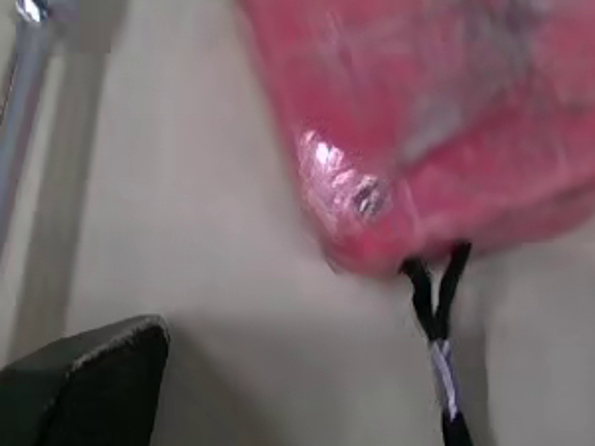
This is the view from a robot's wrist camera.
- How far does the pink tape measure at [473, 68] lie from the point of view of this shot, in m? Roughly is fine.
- 0.10 m
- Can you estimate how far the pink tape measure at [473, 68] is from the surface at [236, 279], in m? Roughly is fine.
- 0.04 m
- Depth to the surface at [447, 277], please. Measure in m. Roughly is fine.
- 0.10 m
